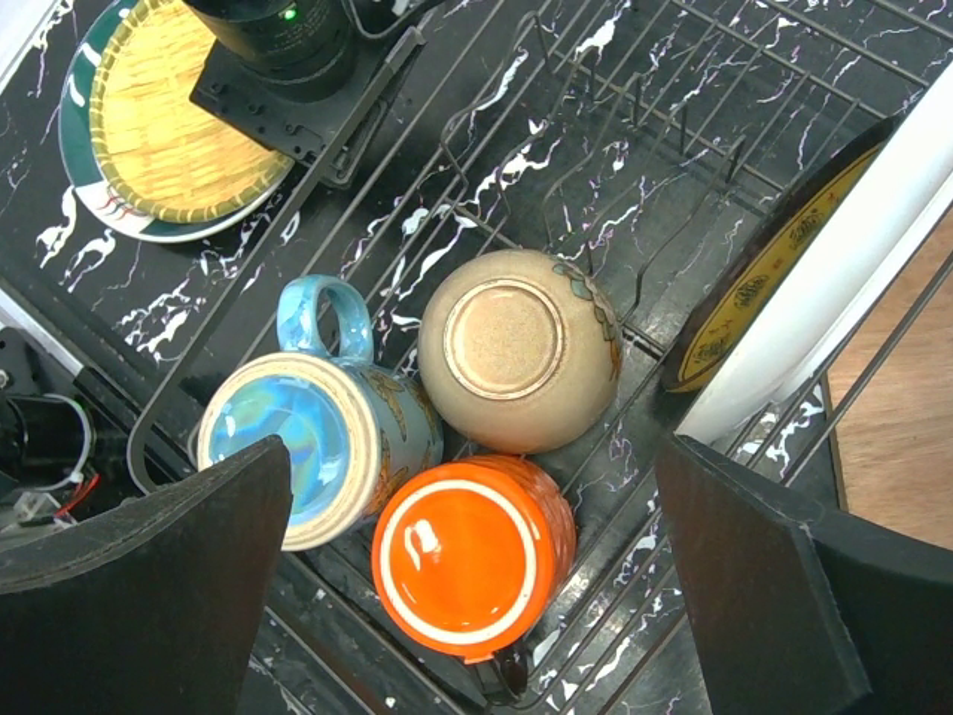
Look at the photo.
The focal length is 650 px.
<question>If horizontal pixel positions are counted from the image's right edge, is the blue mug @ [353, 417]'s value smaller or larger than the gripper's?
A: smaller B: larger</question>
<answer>B</answer>
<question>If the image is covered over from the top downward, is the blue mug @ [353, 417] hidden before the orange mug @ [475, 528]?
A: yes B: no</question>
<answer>A</answer>
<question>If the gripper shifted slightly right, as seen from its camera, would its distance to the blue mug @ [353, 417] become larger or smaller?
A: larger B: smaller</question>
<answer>A</answer>
